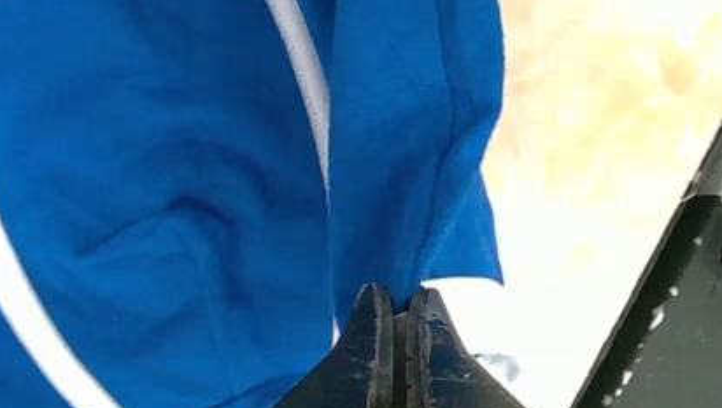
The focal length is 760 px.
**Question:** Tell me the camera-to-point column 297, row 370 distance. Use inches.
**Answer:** 9.6 in

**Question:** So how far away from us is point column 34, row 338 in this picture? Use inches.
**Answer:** 9.0 in

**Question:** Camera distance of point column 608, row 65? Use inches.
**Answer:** 10.2 in

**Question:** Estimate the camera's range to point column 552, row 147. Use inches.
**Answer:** 10.2 in

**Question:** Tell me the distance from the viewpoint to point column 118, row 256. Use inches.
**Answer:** 9.1 in

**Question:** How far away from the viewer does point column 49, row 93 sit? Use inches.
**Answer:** 8.9 in

